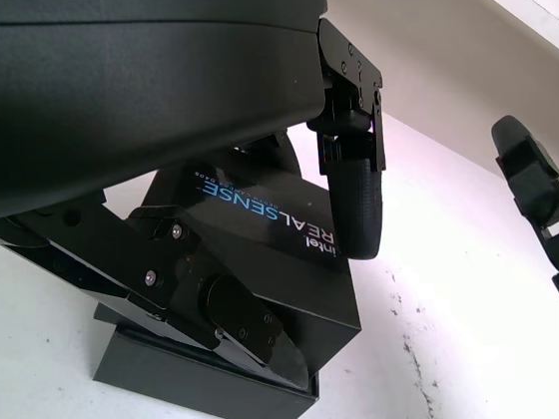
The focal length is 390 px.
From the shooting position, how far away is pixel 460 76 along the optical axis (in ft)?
1.737

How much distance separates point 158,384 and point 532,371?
294mm

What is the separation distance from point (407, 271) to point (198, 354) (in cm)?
22.2

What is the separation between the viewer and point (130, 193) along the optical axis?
210 millimetres

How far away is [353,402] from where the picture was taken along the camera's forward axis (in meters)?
0.197

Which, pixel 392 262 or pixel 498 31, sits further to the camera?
pixel 498 31

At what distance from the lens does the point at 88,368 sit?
146 millimetres

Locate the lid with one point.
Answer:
[271,233]

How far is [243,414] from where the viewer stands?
15.4 cm

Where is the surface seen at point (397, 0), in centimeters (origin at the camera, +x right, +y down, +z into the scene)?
(14.6, -25.8, 46.9)

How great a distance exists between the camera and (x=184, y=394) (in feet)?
0.483

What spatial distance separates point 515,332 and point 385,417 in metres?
0.197

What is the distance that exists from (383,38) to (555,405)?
435 mm

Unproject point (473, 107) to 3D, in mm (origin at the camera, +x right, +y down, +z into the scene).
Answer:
(286, -151, 562)

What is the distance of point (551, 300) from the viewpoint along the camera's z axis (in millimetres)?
417

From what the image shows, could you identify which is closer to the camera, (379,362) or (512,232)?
(379,362)

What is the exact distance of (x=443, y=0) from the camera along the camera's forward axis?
0.465 meters

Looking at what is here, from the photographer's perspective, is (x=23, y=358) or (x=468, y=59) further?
(x=468, y=59)
